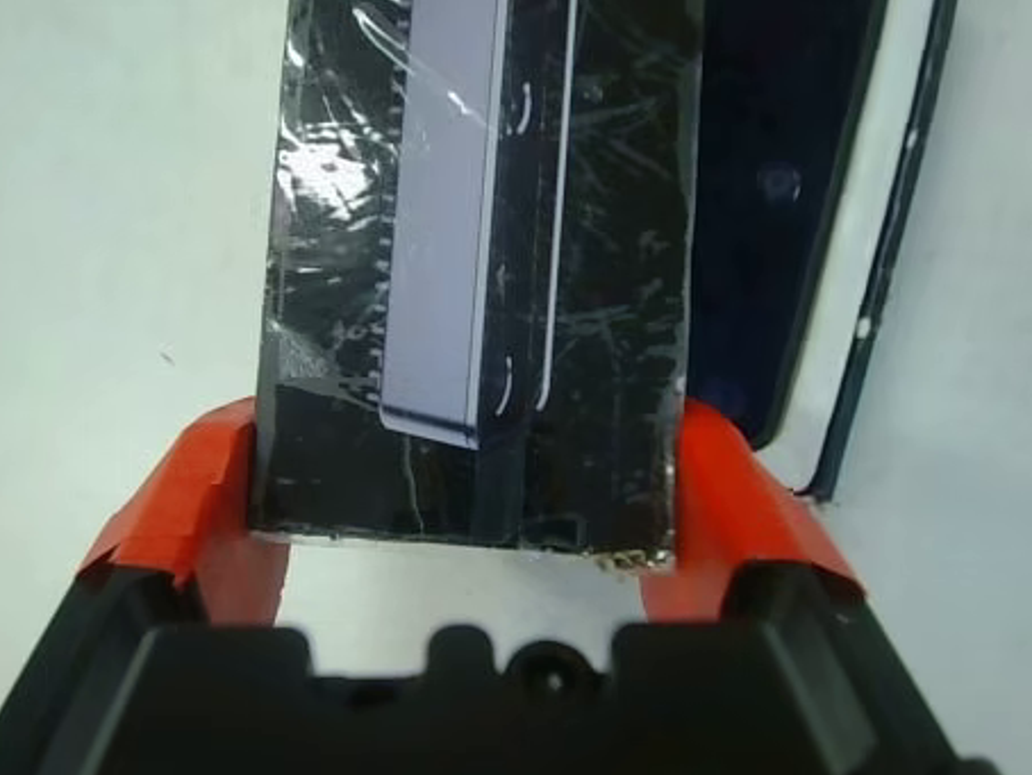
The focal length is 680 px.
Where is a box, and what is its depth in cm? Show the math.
Pixel: (480, 273)
Opposite edges: (274, 205), (687, 235)
Size in pixels = √((687 - 274)² + (235 - 205)²) = 414 px
True size ≈ 5.9 cm
Distance from the camera = focal length × true size / size in pixels = 680 × 5.9 / 414 = 9.7 cm
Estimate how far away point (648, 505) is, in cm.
9.6
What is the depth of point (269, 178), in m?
0.154
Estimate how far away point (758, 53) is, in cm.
11.4
